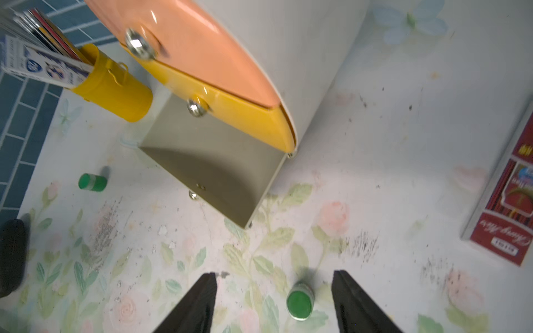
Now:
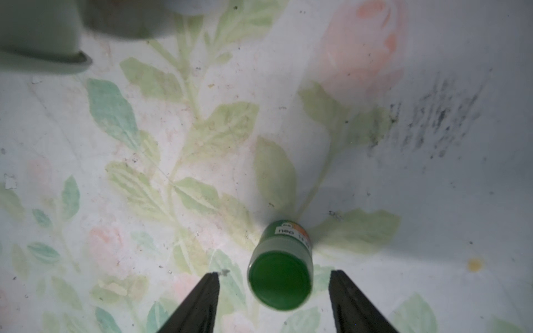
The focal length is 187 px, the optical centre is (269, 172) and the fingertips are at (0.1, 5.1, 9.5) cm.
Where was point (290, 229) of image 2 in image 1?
[305, 287]
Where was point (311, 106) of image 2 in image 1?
[316, 233]
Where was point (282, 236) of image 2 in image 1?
[301, 287]
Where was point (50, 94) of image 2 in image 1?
[208, 210]
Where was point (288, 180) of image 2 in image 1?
[305, 263]
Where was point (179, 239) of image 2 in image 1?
[250, 287]
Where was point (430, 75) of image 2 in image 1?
[359, 229]
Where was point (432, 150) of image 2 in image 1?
[363, 258]
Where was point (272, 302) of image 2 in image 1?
[296, 314]
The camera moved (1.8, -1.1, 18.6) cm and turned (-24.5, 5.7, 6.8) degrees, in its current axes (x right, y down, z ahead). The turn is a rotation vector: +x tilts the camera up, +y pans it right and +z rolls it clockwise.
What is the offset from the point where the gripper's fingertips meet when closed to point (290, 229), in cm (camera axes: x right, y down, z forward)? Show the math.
Same point in image 1: (305, 287)
Lens distortion: small, but non-square pixels can throw off triangulation
Estimated depth ≈ 10.8 cm
Right of the camera ≈ 1.2 cm
Down from the camera ≈ 3.1 cm
From the fingertips = (right, down, depth) − fingertips = (1.2, 3.1, 10.8) − (0.1, 5.1, 9.5) = (1.1, -2.0, 1.3) cm
Would the fingertips close on that exact spot? no
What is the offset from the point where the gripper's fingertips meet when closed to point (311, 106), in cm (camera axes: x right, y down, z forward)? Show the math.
Same point in image 1: (316, 233)
Lens distortion: small, but non-square pixels can throw off triangulation
Estimated depth ≈ 10.7 cm
Right of the camera ≈ 2.4 cm
Down from the camera ≈ -3.5 cm
From the fingertips = (right, down, depth) − fingertips = (2.4, -3.5, 10.7) − (0.1, 5.1, 9.5) = (2.3, -8.6, 1.2) cm
Would the fingertips close on that exact spot? no
